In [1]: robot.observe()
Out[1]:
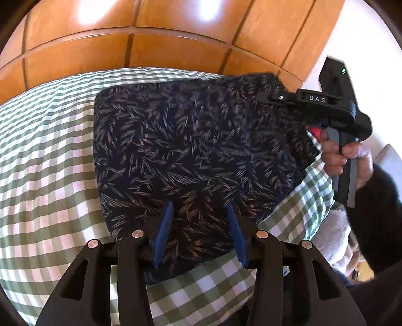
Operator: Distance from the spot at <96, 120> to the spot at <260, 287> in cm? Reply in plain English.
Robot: My estimate is 19.2 centimeters.
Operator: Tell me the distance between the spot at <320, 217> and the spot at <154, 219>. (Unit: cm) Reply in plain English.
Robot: That's roughly 31.1 centimeters.
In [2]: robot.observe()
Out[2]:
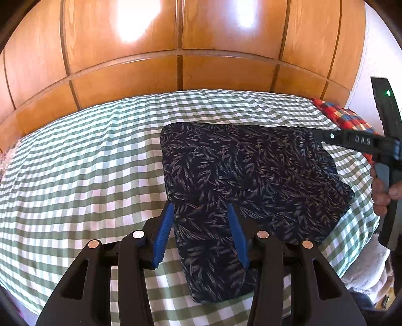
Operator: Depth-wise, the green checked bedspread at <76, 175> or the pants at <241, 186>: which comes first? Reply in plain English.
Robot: That would be the pants.
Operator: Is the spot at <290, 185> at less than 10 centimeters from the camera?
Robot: no
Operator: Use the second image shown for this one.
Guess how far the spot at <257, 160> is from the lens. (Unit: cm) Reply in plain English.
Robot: Roughly 20.0 centimeters.
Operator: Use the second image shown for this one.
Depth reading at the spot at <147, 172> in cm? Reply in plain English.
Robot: 23.1 centimeters.
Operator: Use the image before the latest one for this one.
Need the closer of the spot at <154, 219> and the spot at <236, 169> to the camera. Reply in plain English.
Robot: Pretty sure it's the spot at <154, 219>.
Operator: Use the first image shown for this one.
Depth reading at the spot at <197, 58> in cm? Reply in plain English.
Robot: Around 48.6 centimeters.
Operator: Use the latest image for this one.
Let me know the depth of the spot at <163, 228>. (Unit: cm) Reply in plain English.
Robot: I'd say 8.4 centimeters.
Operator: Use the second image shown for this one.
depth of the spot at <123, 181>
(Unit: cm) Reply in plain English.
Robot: About 21.9 centimeters from the camera.
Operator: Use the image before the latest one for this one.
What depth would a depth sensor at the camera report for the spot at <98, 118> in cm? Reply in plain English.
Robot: Depth: 13.6 centimeters.
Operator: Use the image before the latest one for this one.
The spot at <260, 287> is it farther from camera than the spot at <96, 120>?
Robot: no
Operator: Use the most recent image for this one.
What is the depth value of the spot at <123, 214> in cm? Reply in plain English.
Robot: Depth: 18.3 centimeters.
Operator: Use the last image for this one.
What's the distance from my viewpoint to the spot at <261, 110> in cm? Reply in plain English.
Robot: It's 39.5 centimeters away.
